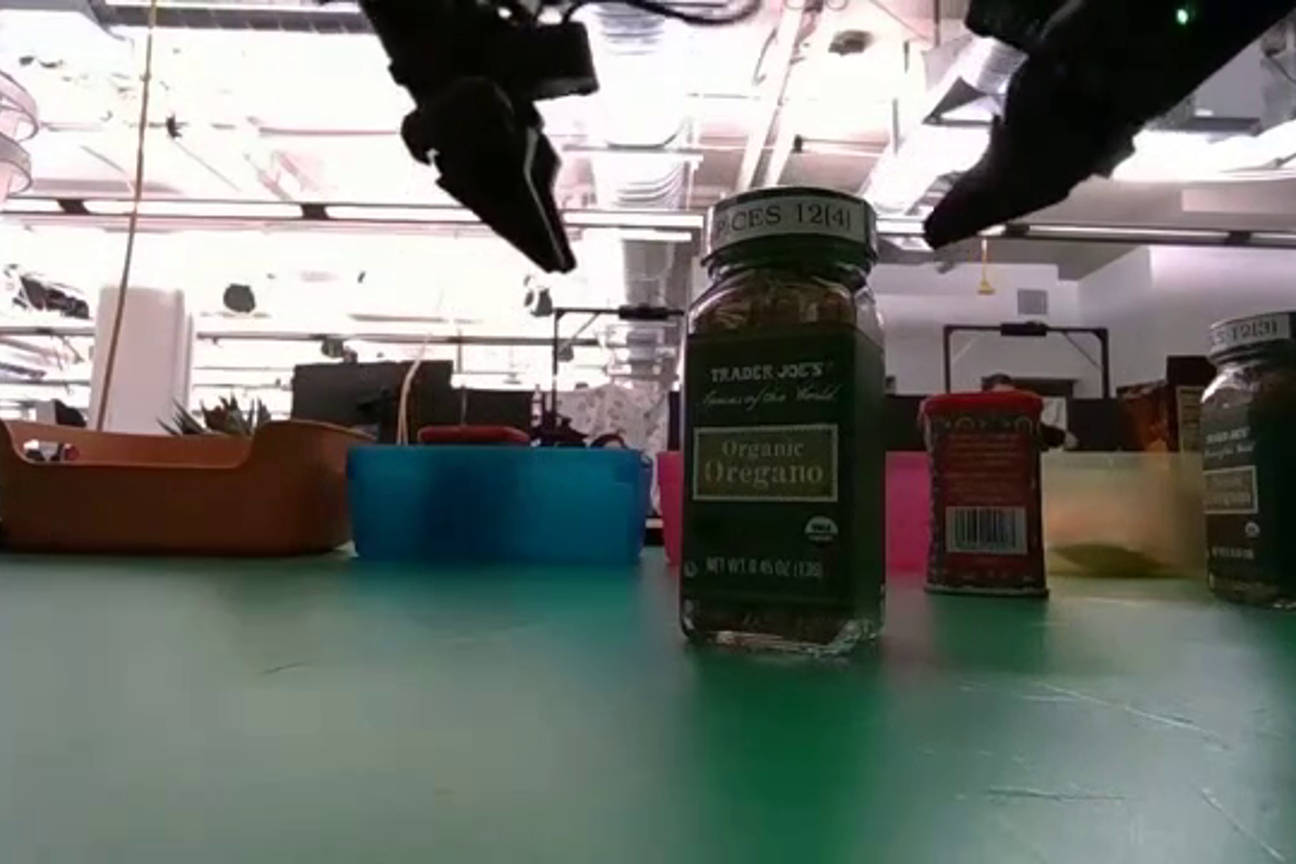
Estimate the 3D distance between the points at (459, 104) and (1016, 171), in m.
0.27
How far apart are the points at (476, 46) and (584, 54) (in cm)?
6.1
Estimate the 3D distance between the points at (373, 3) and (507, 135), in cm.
11.9
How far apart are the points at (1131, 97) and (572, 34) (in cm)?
29.0
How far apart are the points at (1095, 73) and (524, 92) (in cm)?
31.2
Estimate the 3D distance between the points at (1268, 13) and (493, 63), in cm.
37.5
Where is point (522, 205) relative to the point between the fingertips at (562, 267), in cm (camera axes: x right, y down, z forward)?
-1.7, -2.5, -4.8
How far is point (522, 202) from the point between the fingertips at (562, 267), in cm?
5.8
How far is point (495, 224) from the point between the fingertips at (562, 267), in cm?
5.9
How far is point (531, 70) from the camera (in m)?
0.45
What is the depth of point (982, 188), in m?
0.37
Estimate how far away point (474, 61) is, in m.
0.45
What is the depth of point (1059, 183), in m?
0.35
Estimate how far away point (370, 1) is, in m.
0.44
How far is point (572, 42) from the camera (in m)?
0.45
